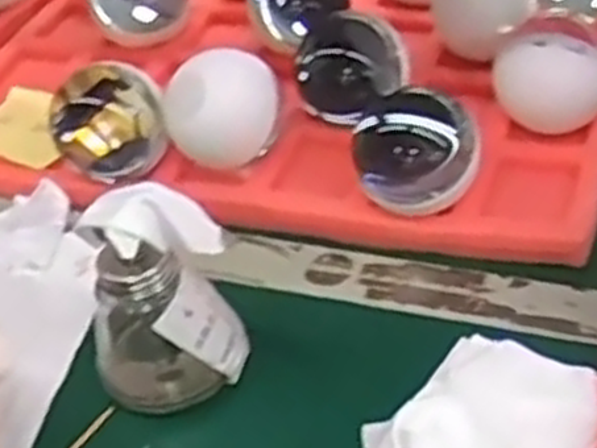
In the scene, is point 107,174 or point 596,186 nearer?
point 596,186

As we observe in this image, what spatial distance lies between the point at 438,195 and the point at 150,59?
1.056 feet

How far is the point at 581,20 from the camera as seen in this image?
61.7cm

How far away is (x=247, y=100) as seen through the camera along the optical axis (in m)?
0.630

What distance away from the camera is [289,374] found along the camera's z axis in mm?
538

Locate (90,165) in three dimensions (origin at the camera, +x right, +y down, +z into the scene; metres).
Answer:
(-0.136, -0.038, 0.666)

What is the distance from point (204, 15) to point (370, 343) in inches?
16.51

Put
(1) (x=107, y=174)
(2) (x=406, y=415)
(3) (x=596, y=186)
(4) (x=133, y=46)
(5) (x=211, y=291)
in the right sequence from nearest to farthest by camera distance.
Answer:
1. (2) (x=406, y=415)
2. (5) (x=211, y=291)
3. (3) (x=596, y=186)
4. (1) (x=107, y=174)
5. (4) (x=133, y=46)

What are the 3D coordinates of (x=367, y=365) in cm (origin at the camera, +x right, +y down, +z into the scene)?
(3.8, 7.8, 53.4)

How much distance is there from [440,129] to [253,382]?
17.5cm

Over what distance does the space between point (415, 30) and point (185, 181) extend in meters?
0.226

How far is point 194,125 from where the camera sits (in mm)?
632

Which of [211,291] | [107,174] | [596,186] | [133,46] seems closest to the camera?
[211,291]

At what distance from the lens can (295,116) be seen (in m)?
0.683

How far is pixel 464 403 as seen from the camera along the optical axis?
0.480m

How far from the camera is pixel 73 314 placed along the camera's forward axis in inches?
22.71

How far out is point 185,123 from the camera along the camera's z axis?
635 millimetres

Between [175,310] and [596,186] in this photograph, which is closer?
[175,310]

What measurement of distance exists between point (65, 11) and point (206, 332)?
44.1 centimetres

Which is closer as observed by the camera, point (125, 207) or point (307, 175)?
point (125, 207)

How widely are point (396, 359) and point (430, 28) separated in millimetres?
307

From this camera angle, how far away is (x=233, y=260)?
0.605 m

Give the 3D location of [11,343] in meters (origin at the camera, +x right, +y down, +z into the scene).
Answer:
(-0.165, 0.069, 0.581)
